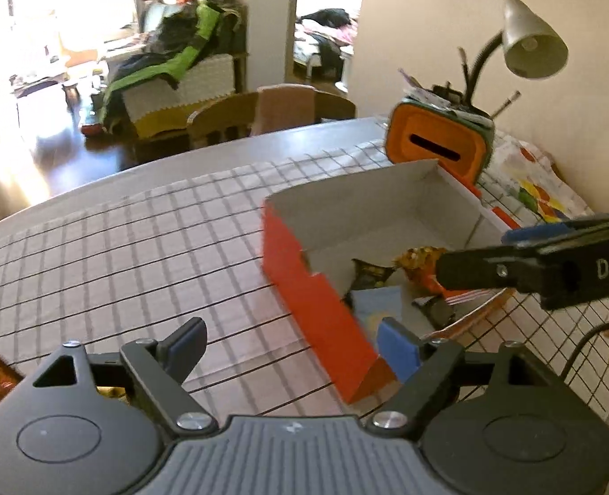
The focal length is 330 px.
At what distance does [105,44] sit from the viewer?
2992 mm

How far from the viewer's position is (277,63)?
203.4 centimetres

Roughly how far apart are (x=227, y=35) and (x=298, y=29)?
1.91 meters

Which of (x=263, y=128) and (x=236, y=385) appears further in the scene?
(x=263, y=128)

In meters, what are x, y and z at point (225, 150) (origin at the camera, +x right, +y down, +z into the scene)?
(-0.152, -0.187, 0.614)

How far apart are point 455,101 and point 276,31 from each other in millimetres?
1807

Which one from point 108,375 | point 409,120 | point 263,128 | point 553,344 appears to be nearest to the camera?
point 108,375

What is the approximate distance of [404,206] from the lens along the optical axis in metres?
0.48

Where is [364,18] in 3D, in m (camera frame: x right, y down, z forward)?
(0.231, -0.854, 1.022)

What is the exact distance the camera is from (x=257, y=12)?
5.545ft

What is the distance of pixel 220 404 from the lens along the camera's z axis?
0.29 meters

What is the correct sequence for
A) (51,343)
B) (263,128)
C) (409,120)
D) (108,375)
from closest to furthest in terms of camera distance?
(108,375) < (51,343) < (409,120) < (263,128)

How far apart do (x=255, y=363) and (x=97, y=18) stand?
4.64 meters

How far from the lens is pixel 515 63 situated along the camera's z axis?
1.554 feet

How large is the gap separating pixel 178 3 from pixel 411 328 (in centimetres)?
323.1

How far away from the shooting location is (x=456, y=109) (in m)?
0.51

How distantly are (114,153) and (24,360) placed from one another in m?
2.21

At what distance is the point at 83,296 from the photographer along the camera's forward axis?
354 millimetres

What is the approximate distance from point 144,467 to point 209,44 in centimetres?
209.3

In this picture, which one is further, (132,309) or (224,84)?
(224,84)

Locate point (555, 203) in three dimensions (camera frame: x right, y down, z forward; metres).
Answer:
(0.554, -0.093, 0.578)

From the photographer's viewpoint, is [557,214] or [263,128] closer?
[557,214]

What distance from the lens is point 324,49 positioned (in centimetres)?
301.2
